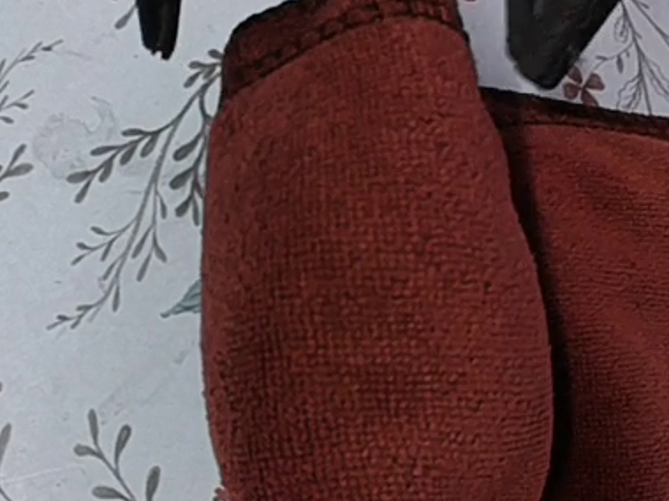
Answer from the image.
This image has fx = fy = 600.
Q: camera distance: point column 219, row 338 less than point column 138, row 329? Reply YES or NO.
A: YES
Q: Tell me the distance from the camera to point column 55, row 399.
A: Estimated at 12.0 centimeters.
Q: Note to self: check how much farther point column 566, row 421 is from the camera than point column 321, row 276.
A: 3.3 centimeters, approximately.
Q: So how far away from us is point column 113, row 355 in this picture?
A: Roughly 12.4 centimeters.
Q: What depth does the camera see point column 9, row 364 at?
A: Depth: 12.2 centimeters.
Q: Estimate the distance that separates point column 321, row 276 and point column 219, row 338.
A: Roughly 1.7 centimeters.
Q: how far between point column 9, row 364 and point column 566, row 421
A: I'd say 12.1 centimeters.
Q: For the log: distance between point column 55, row 399 and point column 113, row 355?
A: approx 1.7 centimeters
